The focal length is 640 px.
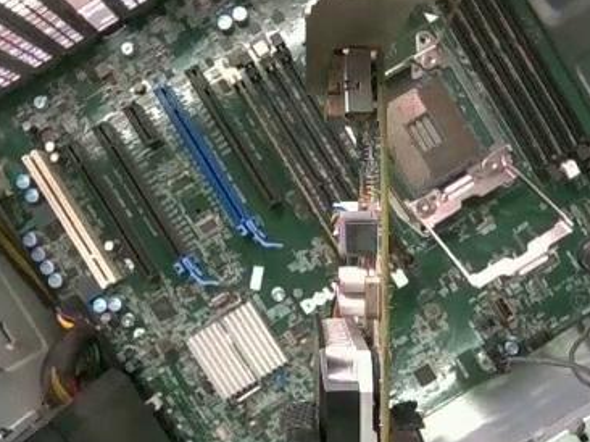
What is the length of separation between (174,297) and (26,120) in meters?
0.13

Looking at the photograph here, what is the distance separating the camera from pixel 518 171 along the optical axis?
0.35m

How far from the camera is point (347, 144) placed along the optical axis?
0.37 metres

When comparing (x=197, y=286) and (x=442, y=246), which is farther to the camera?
(x=197, y=286)

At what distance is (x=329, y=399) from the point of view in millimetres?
135

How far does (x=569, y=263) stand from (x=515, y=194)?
53 mm

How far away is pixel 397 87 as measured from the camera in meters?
0.37

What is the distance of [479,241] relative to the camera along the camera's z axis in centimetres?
36.9

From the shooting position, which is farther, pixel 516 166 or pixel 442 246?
pixel 516 166

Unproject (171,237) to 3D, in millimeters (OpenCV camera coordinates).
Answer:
(-69, 10, 361)

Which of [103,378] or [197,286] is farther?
[197,286]

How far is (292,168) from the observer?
365 millimetres

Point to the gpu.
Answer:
(358,305)

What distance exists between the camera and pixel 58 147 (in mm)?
366

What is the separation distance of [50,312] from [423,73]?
0.25 m

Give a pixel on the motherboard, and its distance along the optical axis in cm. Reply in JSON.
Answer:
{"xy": [207, 208], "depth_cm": 36.9}

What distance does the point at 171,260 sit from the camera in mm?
370

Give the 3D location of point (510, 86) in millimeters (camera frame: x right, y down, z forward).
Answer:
(125, -78, 364)

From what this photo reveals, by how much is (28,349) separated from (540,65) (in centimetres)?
32.0
